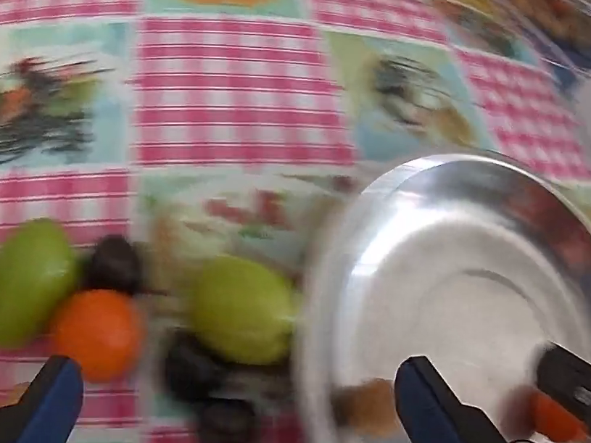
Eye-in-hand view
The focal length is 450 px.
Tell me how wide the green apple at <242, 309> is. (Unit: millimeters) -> 42 mm
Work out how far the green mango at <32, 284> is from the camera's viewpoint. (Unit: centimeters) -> 15.9 cm
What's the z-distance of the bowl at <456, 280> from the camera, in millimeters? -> 224 mm
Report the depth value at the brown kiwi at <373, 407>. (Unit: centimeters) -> 17.1 cm
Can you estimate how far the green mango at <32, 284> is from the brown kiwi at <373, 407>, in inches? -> 5.8 in
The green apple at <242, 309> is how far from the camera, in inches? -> 6.4 in
